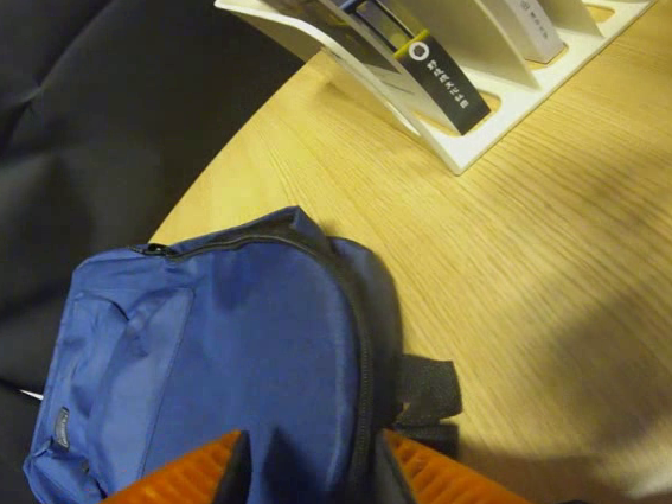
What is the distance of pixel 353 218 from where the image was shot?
10.64 inches

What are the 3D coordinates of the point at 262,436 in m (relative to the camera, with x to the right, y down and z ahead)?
(-0.032, 0.096, 0.151)

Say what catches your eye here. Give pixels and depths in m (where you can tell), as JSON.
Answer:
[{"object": "table", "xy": [641, 237]}, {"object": "black wall cloth", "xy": [13, 202], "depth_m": 0.472}, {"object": "dark strap", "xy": [428, 394], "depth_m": 0.158}]

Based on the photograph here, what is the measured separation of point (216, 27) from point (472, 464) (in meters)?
0.625

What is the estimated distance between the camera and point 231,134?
0.603 meters

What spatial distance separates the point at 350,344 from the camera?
15.5 centimetres

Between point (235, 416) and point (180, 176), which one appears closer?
point (235, 416)

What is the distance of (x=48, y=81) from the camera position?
37.5 cm

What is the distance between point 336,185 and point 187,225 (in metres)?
0.307

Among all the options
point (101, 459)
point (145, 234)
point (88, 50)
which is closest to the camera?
point (101, 459)

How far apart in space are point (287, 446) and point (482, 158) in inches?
8.24

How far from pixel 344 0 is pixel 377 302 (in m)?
0.188

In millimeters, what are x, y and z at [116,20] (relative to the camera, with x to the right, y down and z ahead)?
(-289, -383, 366)

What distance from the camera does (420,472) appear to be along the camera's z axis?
0.323 feet

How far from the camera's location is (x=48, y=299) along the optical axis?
0.611 meters

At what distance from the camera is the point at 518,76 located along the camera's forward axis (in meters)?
0.203

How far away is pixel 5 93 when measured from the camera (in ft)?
1.126

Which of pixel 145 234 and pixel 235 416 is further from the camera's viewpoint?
pixel 145 234
